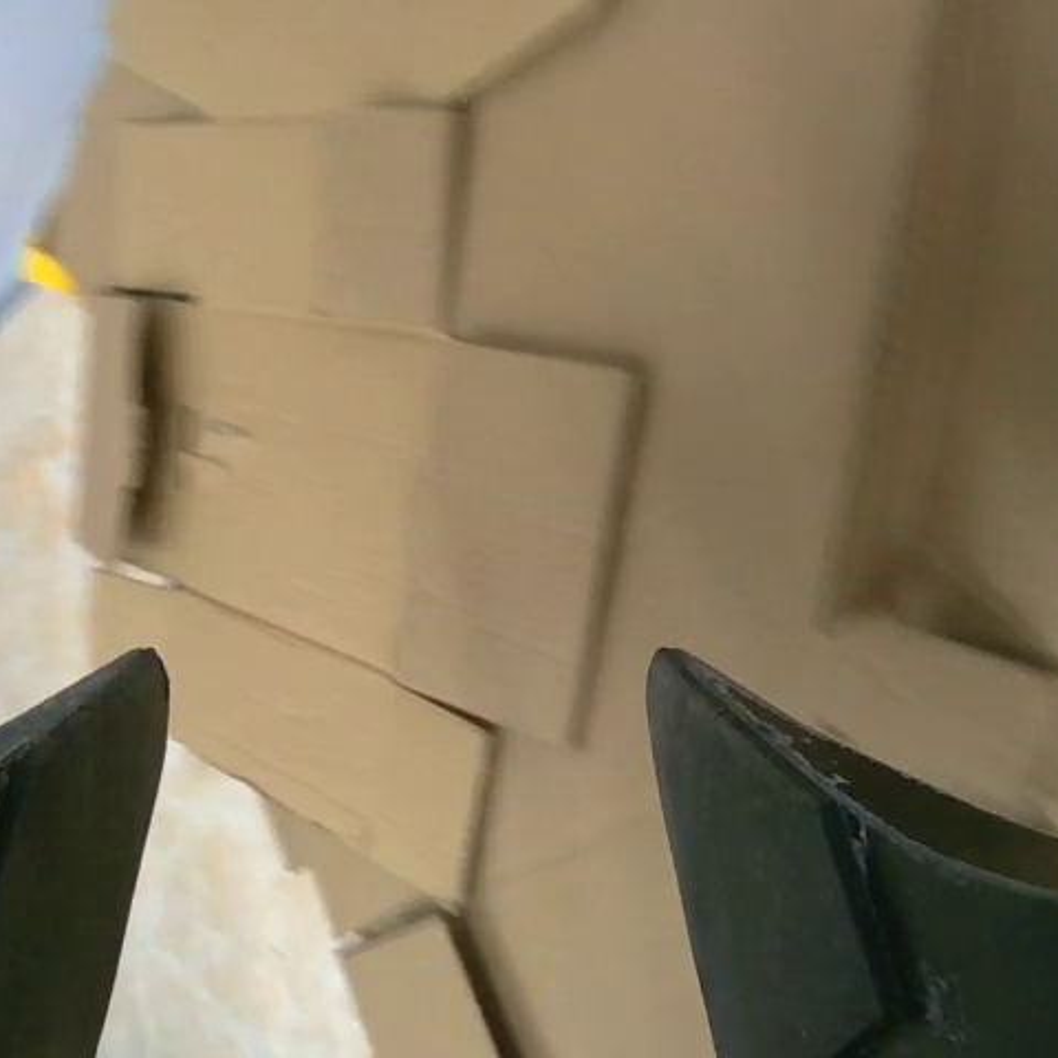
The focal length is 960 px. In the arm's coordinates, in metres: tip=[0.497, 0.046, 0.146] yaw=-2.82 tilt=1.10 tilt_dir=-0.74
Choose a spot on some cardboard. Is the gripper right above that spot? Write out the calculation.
Cardboard: pixel (389, 512)
Spot straight below the gripper: (694, 633)
Offset right in the image: about -0.095 m
Offset up in the image: about 0.029 m
Image right, in the arm's axes = (cos(yaw), sin(yaw)) = (cos(-2.82), sin(-2.82)) = (-0.949, -0.316)
Image up, in the arm's axes = (-sin(yaw), cos(yaw)) = (0.316, -0.949)
Move = offset right * image right + offset up * image up = -0.095 * (-0.949, -0.316) + 0.029 * (0.316, -0.949) = (0.099, 0.002) m
New position = tip + move = (0.497, 0.046) + (0.099, 0.002) = (0.596, 0.048) m
Distance to move = sqrt(0.099^2 + 0.002^2) = 0.099 m
Lined up (within 0.02 m)? 0.099 >= 0.02, so no
